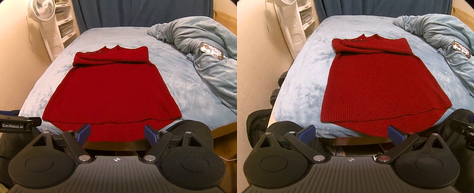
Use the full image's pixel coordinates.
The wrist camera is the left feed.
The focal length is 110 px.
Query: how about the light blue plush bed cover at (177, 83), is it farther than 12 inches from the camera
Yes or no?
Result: Yes.
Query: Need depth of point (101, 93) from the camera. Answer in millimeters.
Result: 441 millimeters.
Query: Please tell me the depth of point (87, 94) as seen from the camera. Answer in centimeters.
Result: 43.9 centimeters.
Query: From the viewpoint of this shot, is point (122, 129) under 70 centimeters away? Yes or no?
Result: Yes.
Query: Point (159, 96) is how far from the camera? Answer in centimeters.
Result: 41.2 centimeters.
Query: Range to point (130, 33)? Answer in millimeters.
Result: 1076 millimeters.
